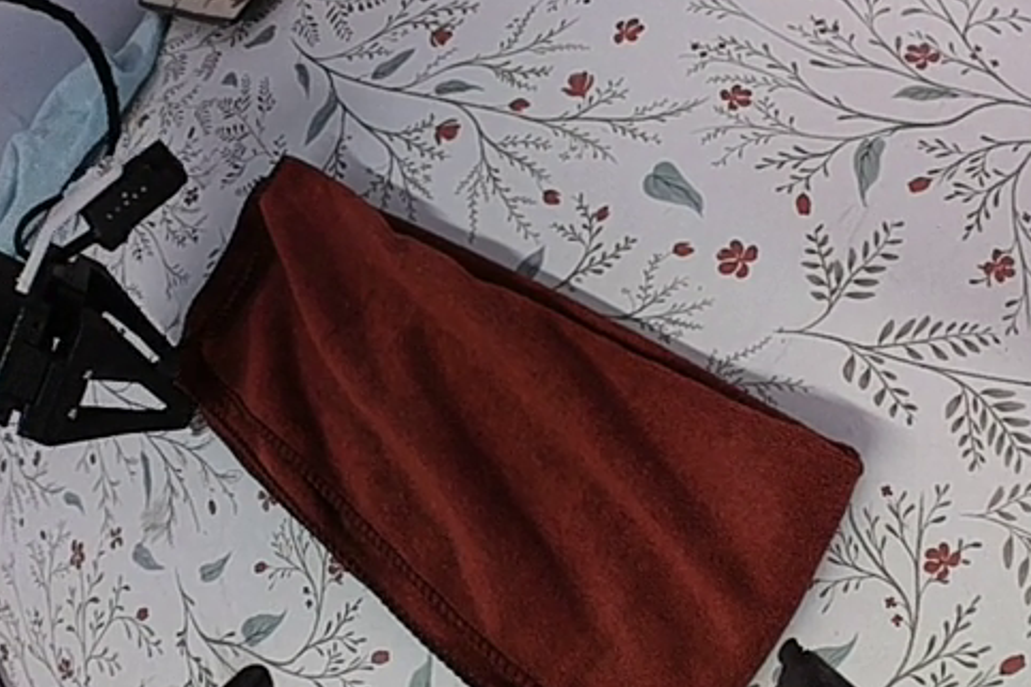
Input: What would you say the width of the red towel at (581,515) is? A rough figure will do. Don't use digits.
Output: fifteen centimetres
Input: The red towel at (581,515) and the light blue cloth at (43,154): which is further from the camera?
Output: the light blue cloth
